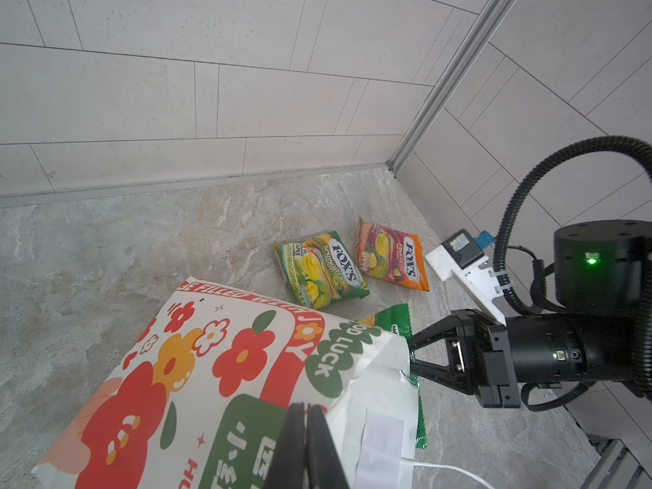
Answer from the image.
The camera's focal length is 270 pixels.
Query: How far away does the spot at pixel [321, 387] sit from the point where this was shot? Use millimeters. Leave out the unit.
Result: 133
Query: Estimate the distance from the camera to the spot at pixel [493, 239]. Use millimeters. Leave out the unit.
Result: 285
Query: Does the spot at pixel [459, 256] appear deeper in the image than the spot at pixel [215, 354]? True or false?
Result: true
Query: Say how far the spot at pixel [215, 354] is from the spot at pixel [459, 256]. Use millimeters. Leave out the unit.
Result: 237
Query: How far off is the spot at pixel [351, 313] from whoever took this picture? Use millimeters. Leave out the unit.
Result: 491
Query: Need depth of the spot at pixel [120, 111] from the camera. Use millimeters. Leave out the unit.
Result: 398
